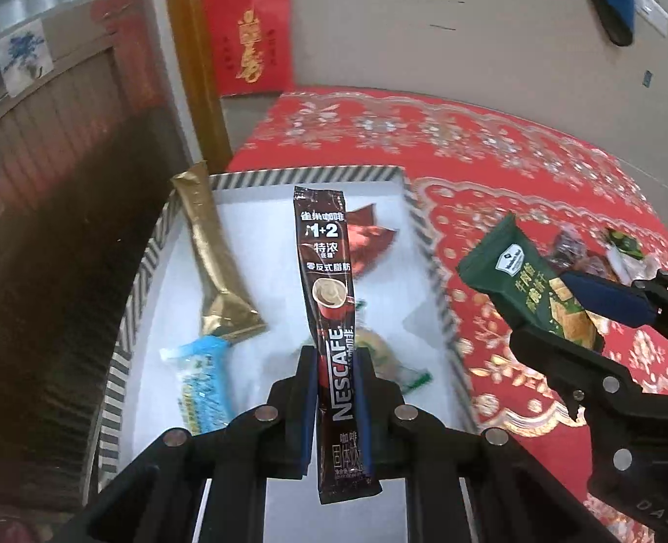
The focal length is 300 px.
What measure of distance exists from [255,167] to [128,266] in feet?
0.990

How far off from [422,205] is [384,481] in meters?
0.255

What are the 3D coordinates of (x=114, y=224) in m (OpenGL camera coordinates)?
(-0.353, 0.078, -0.383)

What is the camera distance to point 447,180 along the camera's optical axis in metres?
0.326

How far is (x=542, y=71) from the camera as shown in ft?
1.326

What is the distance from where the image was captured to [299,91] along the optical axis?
19.74 inches

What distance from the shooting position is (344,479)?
0.100m

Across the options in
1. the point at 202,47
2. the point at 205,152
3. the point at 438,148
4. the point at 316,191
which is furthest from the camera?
the point at 205,152

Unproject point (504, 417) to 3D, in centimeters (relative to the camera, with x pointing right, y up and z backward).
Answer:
(12.2, -10.3, -17.0)

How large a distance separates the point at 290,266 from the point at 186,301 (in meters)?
0.092

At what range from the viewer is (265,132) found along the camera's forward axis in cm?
39.3

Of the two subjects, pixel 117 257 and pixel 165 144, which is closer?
pixel 117 257

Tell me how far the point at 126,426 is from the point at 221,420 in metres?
0.080

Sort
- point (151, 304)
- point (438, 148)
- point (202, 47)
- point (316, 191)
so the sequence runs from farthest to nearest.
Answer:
1. point (202, 47)
2. point (438, 148)
3. point (151, 304)
4. point (316, 191)

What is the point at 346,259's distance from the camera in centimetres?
14.1

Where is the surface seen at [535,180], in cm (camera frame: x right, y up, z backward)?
(29.1, 13.4, -34.8)

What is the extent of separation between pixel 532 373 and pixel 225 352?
0.232 meters

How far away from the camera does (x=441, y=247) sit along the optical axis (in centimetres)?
26.3

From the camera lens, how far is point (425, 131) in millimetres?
404

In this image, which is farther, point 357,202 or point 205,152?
point 205,152

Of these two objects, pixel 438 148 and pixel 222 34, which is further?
pixel 222 34

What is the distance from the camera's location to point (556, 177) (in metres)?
0.362

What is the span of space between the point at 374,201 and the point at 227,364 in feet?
0.666
